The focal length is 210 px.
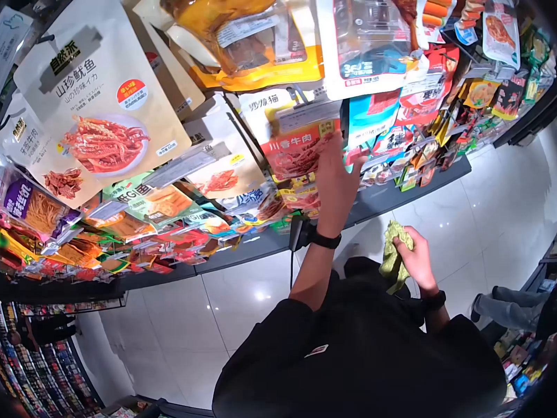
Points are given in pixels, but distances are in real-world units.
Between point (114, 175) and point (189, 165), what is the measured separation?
114 mm

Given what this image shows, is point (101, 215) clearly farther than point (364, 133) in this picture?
No

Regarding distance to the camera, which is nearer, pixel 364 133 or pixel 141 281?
pixel 364 133

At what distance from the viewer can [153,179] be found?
25.3cm

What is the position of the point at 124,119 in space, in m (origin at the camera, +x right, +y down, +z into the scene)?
(-0.165, -0.095, 0.171)

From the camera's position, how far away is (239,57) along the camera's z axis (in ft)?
0.689

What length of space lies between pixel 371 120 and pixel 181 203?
47.7 centimetres

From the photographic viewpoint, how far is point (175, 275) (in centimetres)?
155.6

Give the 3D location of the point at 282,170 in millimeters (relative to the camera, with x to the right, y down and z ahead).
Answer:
(8, -84, 461)

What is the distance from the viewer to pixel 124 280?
160.3cm

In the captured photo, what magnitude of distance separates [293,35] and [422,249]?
1.506ft

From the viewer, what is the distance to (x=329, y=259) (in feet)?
1.400

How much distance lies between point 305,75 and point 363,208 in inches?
51.52

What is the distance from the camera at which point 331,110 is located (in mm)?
244

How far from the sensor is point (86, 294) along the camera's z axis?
132.9 centimetres

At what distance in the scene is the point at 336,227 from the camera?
15.67 inches

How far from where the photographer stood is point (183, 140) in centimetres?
23.7

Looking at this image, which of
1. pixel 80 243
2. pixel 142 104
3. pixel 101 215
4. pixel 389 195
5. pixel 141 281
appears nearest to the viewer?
pixel 142 104

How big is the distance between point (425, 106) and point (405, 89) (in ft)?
0.974

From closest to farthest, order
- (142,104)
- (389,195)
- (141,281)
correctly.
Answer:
1. (142,104)
2. (389,195)
3. (141,281)

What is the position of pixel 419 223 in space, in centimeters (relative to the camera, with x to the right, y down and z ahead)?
(126.3, 14.3, 161.4)

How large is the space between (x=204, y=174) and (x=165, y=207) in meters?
0.139

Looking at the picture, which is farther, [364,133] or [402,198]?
[402,198]
